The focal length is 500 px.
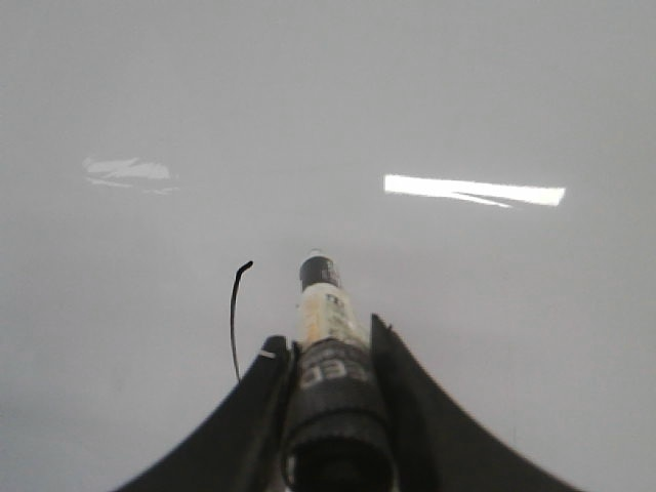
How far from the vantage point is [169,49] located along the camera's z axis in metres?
0.41

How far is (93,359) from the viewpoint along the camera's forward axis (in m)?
0.43

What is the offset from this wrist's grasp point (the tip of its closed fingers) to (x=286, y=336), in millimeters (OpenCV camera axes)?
(-33, 48, 279)

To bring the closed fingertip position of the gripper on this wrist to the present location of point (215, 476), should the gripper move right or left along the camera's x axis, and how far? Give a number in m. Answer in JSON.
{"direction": "left", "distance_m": 0.017}

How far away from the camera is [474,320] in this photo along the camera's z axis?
14.52 inches

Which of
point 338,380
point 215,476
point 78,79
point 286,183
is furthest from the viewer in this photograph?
point 78,79

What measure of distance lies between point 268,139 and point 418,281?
0.16m

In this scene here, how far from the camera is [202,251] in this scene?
16.04 inches

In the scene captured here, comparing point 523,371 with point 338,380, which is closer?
point 338,380

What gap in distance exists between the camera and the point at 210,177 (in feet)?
1.33

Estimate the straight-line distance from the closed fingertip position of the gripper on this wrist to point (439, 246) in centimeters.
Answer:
26.9

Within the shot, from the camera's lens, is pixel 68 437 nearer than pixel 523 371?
No

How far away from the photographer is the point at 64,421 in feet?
1.43

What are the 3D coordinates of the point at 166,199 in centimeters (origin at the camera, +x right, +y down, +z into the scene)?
(-12.9, -2.8, 41.2)

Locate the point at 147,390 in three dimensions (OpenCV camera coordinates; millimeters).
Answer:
(-147, 129, 420)

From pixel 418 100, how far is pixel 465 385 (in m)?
0.21

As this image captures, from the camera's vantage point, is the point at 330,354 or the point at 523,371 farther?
the point at 523,371

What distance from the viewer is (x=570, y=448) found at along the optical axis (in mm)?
361

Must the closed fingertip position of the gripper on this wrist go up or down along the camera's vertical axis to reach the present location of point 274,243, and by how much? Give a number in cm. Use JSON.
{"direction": "up", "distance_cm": 2.5}

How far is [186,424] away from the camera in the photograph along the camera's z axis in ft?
1.36

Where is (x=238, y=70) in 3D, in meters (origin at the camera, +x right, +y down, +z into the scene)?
(-0.068, -0.129, 0.399)

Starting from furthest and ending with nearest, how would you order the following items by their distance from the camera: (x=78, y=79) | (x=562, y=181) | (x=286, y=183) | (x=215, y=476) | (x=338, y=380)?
(x=78, y=79) > (x=286, y=183) > (x=562, y=181) > (x=338, y=380) > (x=215, y=476)

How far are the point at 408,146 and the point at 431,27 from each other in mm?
87

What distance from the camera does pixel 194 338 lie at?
41.1 cm

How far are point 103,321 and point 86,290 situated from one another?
29 mm

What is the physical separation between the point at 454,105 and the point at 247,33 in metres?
0.17

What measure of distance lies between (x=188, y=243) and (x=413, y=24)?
0.793 feet
